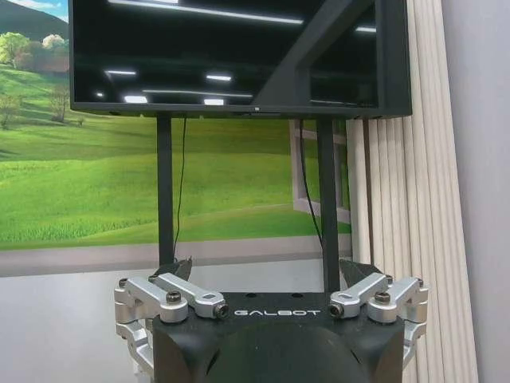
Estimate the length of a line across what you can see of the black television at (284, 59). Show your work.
True span ≈ 95.5 cm
Edges: (71, 59), (408, 59)
Apparent span = 408 − 71 = 337 px
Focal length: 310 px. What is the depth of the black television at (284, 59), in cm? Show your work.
Depth = focal length × true span / apparent span = 310 × 95.5 / 337 = 87.8 cm
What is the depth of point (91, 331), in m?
1.022
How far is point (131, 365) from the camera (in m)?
1.028
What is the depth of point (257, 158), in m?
1.113
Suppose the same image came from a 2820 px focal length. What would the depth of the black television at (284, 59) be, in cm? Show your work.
Depth = focal length × true span / apparent span = 2820 × 95.5 / 337 = 799.1 cm
